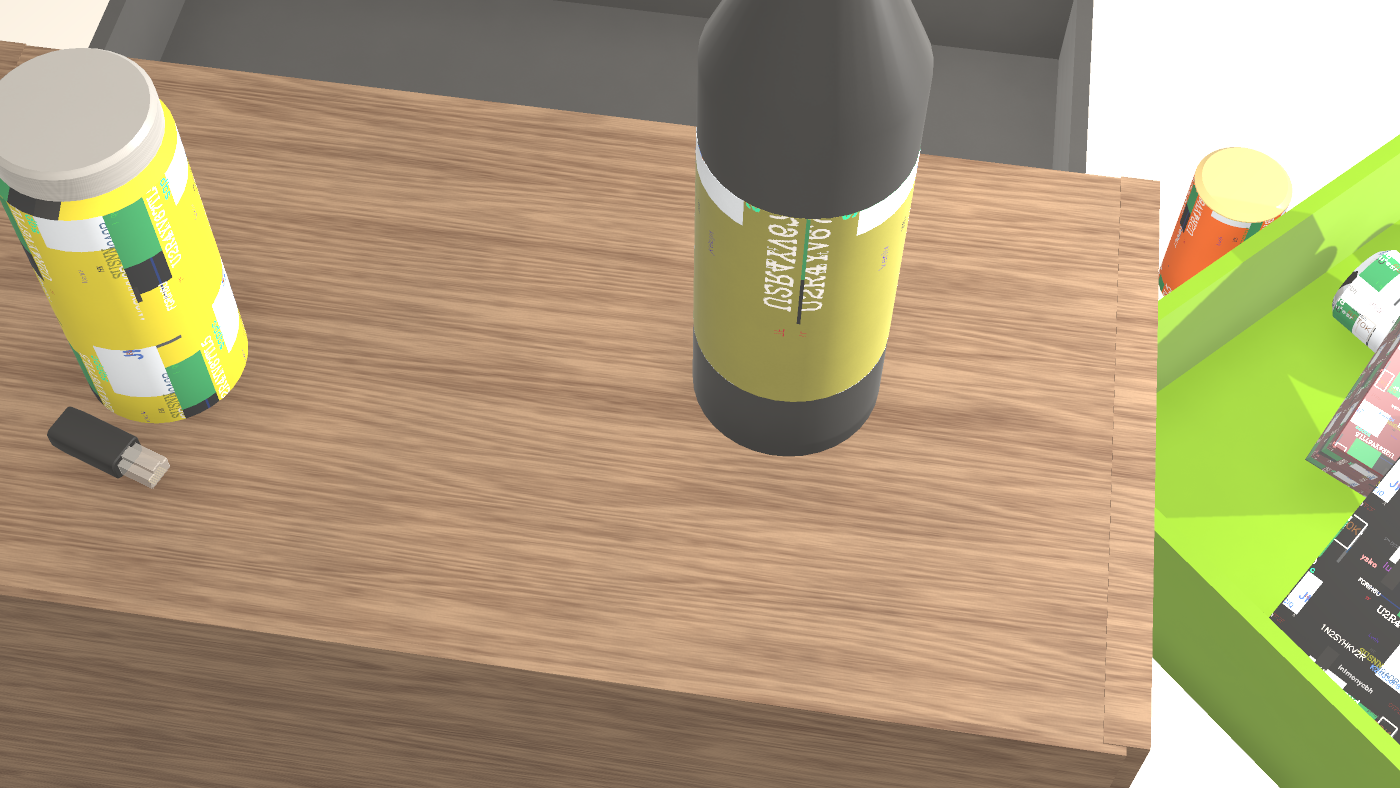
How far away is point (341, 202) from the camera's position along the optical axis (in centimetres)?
79.7

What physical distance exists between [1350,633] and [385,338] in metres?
0.68

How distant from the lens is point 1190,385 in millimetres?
1305

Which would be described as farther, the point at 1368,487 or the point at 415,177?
the point at 1368,487

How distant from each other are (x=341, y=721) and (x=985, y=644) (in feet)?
0.86

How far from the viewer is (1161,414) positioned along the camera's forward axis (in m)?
1.29

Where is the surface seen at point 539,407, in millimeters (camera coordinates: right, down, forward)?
(-64, 5, 741)

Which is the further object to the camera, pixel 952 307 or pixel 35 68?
pixel 952 307

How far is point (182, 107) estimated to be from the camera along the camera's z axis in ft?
2.71

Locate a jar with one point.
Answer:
(118, 234)

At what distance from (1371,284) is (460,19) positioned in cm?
68.0

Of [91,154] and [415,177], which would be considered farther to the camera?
[415,177]

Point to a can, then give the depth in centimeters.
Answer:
(1223, 210), 124.2 centimeters

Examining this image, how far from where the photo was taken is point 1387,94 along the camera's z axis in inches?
57.56

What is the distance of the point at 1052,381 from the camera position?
750 mm

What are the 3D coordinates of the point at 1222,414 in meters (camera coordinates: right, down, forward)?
(0.365, 0.014, 1.292)

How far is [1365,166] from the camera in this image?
1265 mm

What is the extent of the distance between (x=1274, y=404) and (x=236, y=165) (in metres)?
0.79

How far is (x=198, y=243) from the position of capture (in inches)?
26.45
